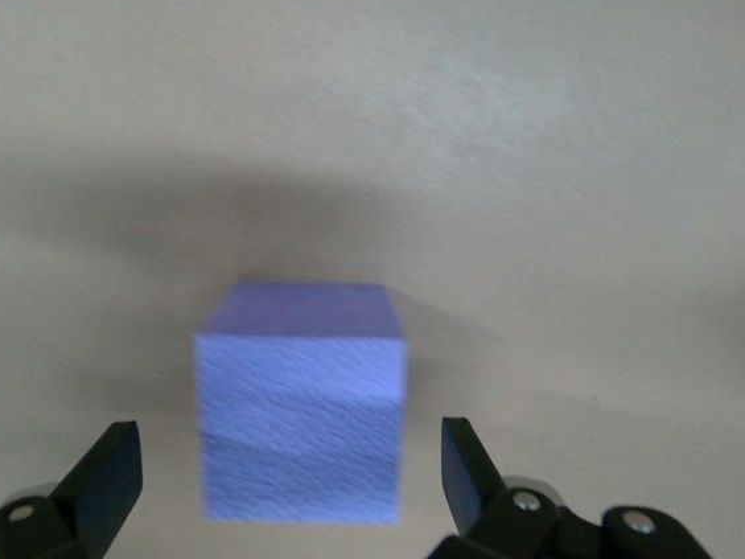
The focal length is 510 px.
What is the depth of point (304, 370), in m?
0.144
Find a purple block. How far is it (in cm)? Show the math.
Location: (303, 401)
Edges: (197, 401), (405, 404)
Size in pixels = sqrt((405 - 197)^2 + (404 - 401)^2) = 208 px
True size ≈ 5.9 cm
Distance from the camera = focal length * true size / size in pixels = 510 * 5.9 / 208 = 14.5 cm
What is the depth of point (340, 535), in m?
0.218
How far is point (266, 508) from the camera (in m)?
0.150
